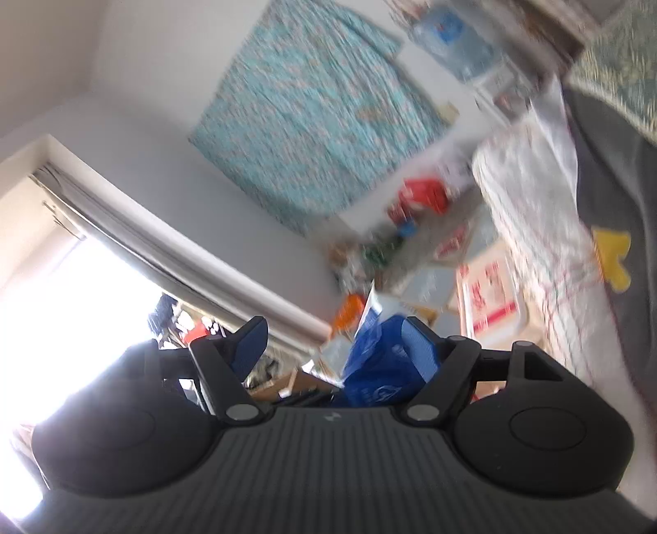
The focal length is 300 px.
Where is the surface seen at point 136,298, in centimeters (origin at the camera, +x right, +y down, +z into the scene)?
(-205.3, 44.8, 274.3)

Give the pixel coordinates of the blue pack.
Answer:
(382, 365)

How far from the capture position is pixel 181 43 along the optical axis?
143.9 cm

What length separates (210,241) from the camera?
1800 mm

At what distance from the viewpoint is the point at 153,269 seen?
1810mm

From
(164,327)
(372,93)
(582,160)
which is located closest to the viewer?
(582,160)

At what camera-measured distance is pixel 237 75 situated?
5.071 feet

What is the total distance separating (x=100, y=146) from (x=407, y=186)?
209.1 centimetres

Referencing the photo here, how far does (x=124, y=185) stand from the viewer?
1.60m

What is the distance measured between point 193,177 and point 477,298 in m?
2.09

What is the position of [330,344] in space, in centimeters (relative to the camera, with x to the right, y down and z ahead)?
(-0.3, 22.7, 76.6)

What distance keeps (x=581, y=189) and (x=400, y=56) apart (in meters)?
1.42

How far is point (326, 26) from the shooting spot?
1245mm

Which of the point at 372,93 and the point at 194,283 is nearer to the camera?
the point at 372,93

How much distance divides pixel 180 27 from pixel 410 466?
2206 millimetres

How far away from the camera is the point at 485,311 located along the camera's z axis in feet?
1.04

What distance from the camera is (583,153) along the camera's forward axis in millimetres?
244

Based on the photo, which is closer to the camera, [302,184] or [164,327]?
[302,184]
